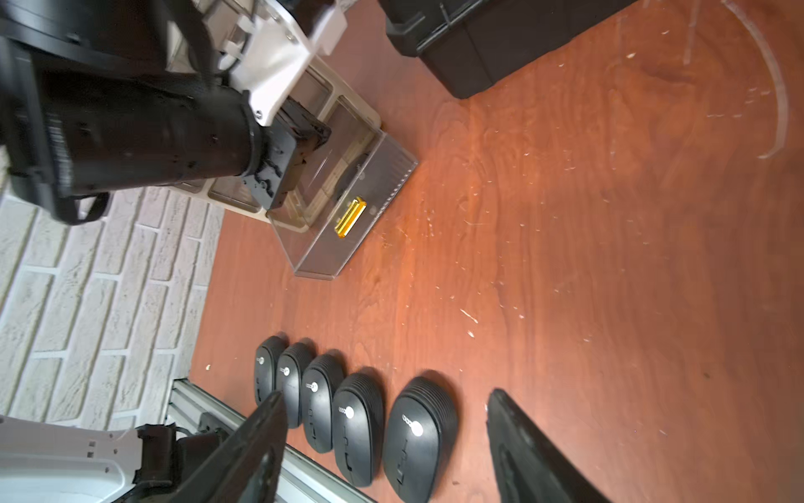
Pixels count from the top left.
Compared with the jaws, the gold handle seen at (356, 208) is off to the left.
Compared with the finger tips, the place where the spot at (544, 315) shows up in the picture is higher.
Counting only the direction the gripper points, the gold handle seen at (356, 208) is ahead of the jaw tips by 9.7 in.
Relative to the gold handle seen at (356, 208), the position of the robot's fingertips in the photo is lower.
